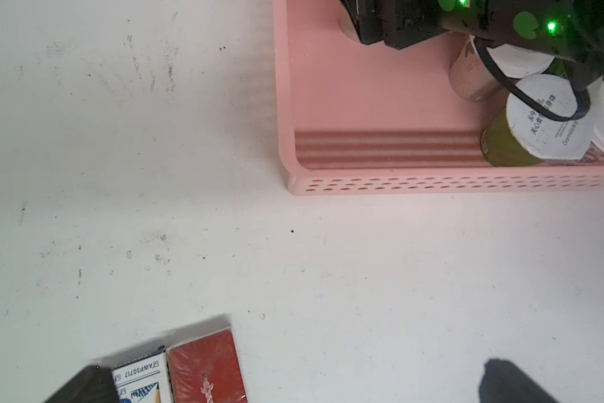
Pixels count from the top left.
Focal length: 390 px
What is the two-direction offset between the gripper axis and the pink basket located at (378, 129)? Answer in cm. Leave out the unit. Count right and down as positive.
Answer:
(7.3, 5.1)
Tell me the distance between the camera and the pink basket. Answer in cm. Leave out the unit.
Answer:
36.4
